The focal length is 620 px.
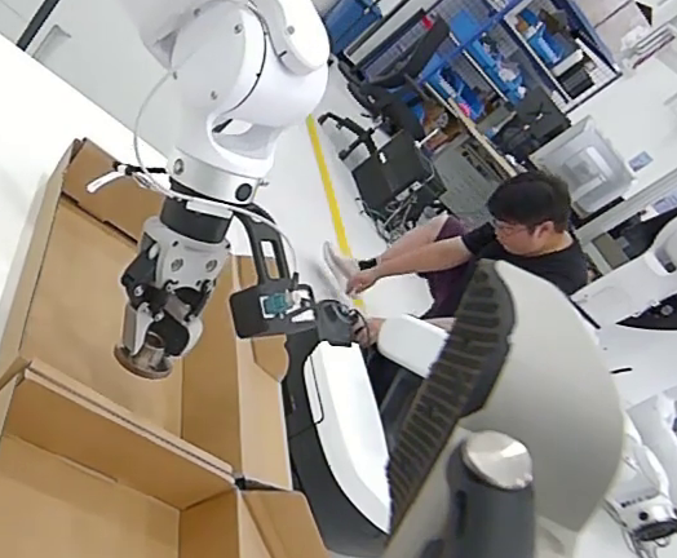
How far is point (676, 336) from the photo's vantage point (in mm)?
1488

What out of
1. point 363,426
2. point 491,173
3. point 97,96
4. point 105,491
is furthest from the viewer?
point 491,173

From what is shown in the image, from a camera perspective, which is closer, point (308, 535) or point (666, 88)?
point (308, 535)

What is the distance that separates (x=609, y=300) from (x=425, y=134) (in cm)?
327.1

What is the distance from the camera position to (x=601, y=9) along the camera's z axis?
15.686 ft

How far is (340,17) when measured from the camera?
5.54m

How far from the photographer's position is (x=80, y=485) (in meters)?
0.46

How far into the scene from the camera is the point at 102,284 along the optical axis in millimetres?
621

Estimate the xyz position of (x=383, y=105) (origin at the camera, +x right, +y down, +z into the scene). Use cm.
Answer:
(28.0, -126.5, 473.7)

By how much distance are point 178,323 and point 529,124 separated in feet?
14.48

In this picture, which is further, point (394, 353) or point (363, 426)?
point (394, 353)

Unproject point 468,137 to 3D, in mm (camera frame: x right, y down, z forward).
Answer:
(831, -963, 4555)

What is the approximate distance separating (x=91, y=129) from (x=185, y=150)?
0.39 meters

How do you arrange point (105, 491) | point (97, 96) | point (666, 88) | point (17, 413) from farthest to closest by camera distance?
point (666, 88) → point (97, 96) → point (105, 491) → point (17, 413)

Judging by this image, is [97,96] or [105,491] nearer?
[105,491]

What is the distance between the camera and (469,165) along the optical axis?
4.68m

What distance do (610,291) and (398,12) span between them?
162.60 inches

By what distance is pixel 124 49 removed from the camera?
3.379 ft

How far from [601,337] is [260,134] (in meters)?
1.20

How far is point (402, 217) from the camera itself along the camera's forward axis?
4.39m

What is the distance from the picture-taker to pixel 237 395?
23.69 inches

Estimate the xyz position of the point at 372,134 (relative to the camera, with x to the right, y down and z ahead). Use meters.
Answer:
(0.201, -1.027, 4.625)

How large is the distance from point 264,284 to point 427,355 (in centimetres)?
143.8
